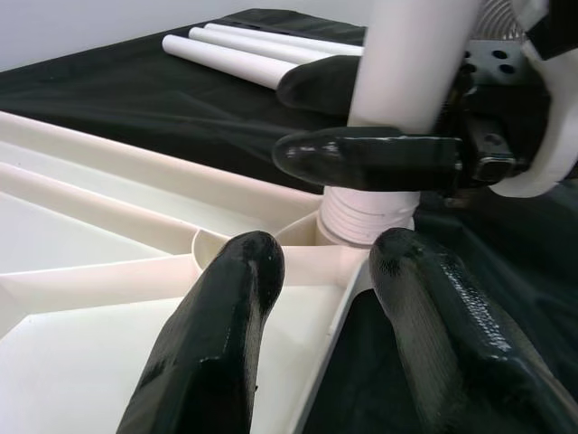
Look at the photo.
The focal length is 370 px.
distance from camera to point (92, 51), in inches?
Roughly 22.3 inches

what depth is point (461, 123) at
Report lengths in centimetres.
Roughly 14.4 centimetres

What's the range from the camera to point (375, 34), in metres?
Roughly 0.137 metres

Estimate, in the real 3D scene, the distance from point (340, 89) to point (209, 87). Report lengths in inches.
Roughly 13.4 inches

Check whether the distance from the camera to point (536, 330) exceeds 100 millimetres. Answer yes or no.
Yes

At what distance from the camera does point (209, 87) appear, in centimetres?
Roughly 49.0 centimetres

